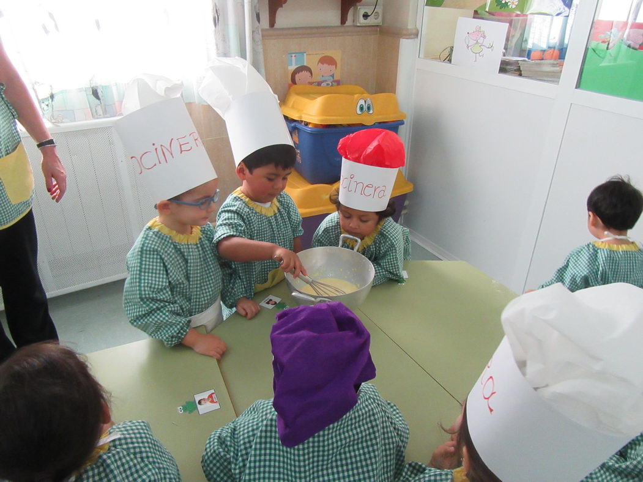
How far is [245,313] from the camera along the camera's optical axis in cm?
108

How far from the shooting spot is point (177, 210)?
997 mm

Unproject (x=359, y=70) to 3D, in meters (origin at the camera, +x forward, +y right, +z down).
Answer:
(2.45, 0.21, -0.95)

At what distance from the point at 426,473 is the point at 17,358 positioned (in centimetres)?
59

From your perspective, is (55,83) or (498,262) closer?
(55,83)

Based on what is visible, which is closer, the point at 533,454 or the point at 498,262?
the point at 533,454

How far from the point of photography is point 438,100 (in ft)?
7.33

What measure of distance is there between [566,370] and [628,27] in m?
1.52

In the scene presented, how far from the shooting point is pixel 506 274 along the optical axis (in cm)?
211

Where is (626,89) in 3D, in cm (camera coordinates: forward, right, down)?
(150, 104, -52)

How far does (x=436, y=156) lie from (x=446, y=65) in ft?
1.46

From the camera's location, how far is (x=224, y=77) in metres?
1.17

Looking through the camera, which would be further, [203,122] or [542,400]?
[203,122]

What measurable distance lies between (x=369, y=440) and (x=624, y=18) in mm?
1620

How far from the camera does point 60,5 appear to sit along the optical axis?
1.62 m

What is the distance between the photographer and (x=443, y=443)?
77cm

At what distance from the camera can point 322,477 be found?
2.06ft

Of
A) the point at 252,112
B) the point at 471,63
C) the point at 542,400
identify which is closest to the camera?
the point at 542,400

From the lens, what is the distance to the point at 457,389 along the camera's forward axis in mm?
886

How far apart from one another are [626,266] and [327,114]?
1.28 meters

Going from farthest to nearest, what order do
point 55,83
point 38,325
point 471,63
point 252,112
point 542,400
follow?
point 471,63, point 55,83, point 38,325, point 252,112, point 542,400

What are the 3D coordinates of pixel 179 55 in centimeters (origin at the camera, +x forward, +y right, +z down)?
(188, -60, -79)

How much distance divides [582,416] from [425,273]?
0.82m
